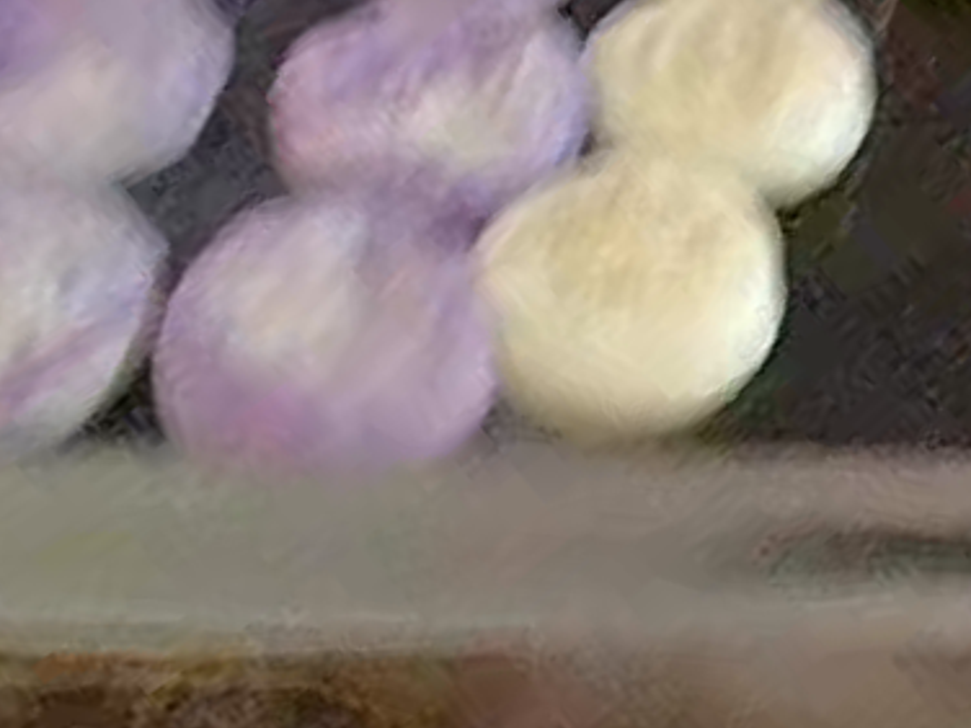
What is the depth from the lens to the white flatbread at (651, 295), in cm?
49.6
